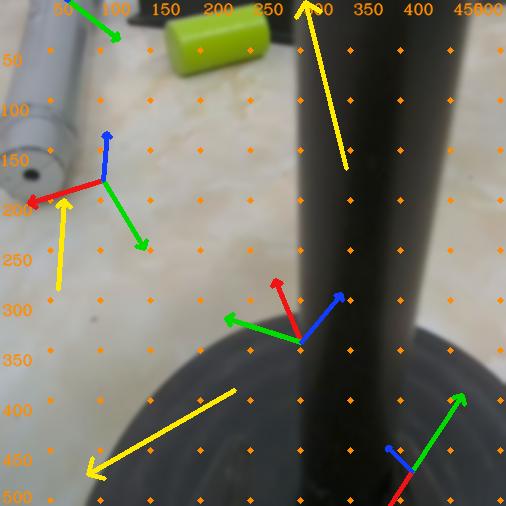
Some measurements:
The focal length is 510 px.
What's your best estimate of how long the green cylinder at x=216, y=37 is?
2.5 inches

